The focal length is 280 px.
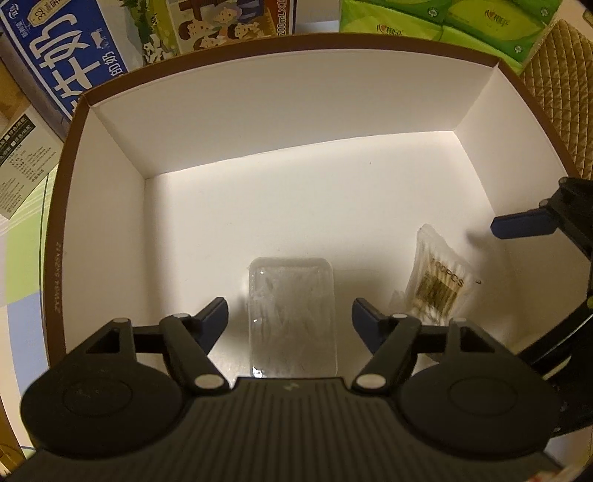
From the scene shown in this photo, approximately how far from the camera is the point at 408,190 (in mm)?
234

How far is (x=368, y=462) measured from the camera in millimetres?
36

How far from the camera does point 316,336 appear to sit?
0.172m

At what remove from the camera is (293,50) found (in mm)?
148

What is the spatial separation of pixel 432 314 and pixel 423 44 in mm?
196

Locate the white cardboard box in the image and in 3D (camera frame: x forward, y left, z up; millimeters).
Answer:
[282,122], at (212, 7, 92)

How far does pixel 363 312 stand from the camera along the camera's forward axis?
12.6cm

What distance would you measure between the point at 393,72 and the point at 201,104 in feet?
0.477

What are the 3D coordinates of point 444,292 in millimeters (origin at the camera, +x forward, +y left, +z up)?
(175, -111, -41)

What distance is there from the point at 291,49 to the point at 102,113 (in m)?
0.136

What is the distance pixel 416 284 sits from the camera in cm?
18.3

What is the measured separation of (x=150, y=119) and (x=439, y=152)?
0.270m

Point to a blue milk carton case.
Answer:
(67,63)

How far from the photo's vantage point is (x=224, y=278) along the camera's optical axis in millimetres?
205

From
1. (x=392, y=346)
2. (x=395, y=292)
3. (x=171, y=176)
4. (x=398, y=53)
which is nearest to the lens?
(x=392, y=346)

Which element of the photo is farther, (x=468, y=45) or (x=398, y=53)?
(x=468, y=45)

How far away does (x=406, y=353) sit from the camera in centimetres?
7.2

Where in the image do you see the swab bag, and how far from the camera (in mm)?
[437,282], 179 mm

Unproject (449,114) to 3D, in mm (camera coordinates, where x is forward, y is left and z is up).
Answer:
(230, -164, 125)

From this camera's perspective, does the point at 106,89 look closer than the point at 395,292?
Yes
